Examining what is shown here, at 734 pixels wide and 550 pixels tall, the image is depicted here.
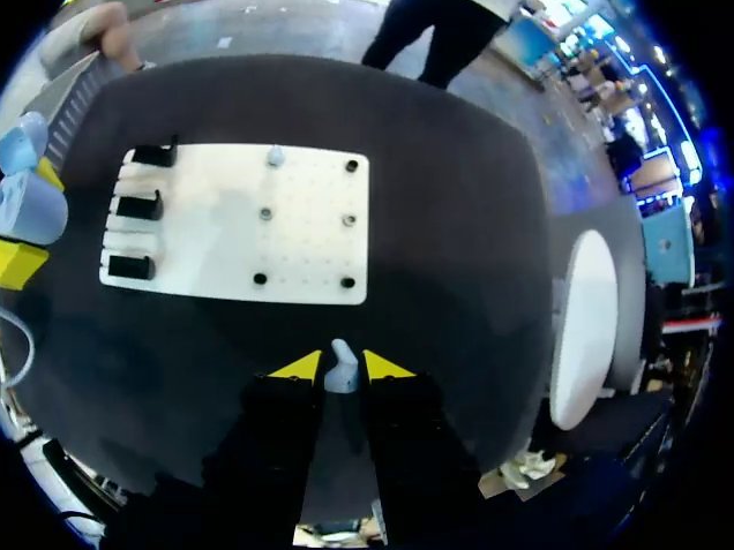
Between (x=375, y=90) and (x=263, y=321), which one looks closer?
(x=263, y=321)

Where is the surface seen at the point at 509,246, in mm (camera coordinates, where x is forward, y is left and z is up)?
(313, -209, 40)

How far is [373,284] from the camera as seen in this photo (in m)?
0.245

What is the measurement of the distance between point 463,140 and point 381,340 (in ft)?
0.991

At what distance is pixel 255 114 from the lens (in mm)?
215

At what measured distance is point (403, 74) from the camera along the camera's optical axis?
113.2 centimetres

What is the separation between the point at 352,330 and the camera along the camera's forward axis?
0.774 ft

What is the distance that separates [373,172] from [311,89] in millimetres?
145

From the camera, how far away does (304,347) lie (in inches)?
8.66

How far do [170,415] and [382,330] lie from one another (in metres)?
0.259

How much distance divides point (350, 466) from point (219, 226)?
300 millimetres

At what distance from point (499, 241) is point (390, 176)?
177 millimetres

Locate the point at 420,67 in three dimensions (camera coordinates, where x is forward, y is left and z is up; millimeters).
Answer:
(1187, -395, 1408)

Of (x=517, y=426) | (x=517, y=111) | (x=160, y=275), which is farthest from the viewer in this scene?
(x=517, y=111)

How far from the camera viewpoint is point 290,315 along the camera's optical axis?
0.716ft

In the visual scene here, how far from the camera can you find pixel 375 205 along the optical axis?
0.826 feet

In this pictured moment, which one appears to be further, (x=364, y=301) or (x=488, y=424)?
(x=488, y=424)

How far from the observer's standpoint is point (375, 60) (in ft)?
2.450

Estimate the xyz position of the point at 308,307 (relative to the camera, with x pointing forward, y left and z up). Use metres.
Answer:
(0.224, 0.054, -0.031)

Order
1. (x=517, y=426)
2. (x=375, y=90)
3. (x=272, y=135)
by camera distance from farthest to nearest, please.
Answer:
(x=517, y=426) > (x=375, y=90) > (x=272, y=135)

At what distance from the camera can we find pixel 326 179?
0.231m

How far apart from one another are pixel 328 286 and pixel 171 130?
269 mm

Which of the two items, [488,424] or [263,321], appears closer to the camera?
[263,321]
